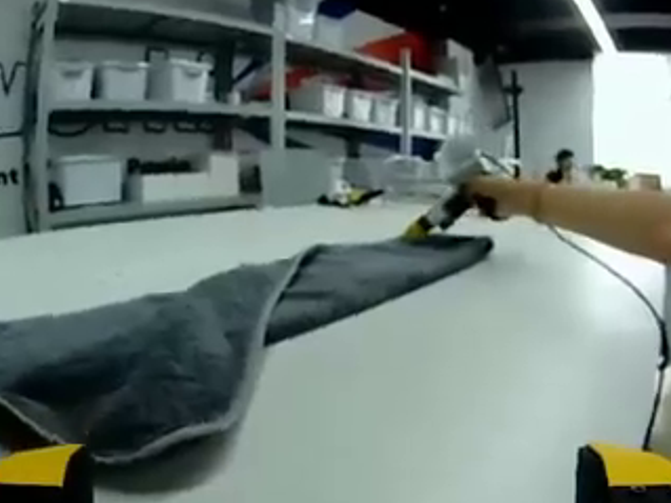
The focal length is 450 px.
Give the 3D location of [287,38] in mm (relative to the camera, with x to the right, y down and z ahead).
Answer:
(-328, -1454, 2807)

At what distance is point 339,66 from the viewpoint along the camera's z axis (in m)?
3.68

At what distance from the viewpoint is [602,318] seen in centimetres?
38.8

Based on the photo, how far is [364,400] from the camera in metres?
0.26

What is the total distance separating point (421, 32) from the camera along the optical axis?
4966 millimetres

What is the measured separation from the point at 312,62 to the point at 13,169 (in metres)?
2.47

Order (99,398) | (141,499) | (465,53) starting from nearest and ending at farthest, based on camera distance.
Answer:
(141,499), (99,398), (465,53)

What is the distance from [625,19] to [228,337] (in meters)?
5.98

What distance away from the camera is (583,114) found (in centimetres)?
515.3

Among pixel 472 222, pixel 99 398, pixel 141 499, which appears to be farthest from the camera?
pixel 472 222

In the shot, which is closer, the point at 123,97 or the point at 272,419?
the point at 272,419

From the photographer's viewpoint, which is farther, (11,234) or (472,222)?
(11,234)

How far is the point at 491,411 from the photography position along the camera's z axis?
9.45 inches

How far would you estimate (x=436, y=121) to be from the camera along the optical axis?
4.33 meters

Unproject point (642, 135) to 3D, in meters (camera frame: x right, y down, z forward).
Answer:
(3.964, -1.504, 4.642)

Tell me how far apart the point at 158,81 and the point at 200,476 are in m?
2.54

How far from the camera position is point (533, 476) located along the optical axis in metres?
0.18

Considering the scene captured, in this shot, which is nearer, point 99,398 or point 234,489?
point 234,489

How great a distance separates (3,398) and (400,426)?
0.714 ft

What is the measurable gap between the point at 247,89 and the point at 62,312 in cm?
324.0

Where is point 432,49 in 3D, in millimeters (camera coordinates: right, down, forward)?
(1213, -2528, 5111)

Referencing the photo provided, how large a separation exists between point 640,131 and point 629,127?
157 mm

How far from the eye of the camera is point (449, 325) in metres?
0.39
